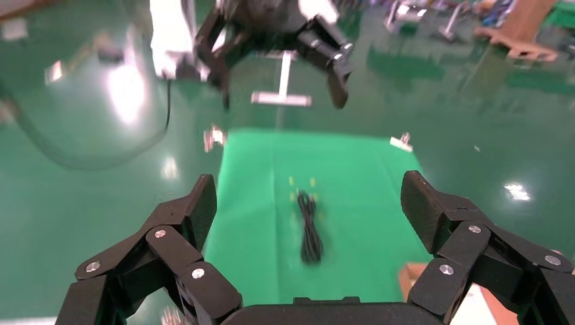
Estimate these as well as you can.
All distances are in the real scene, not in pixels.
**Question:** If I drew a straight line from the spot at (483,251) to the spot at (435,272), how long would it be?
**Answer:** About 24 millimeters.

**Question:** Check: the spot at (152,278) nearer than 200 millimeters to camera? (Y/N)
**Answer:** Y.

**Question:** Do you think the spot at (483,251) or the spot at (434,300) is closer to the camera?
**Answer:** The spot at (434,300).

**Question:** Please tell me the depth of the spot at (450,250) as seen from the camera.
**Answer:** About 88 millimeters.

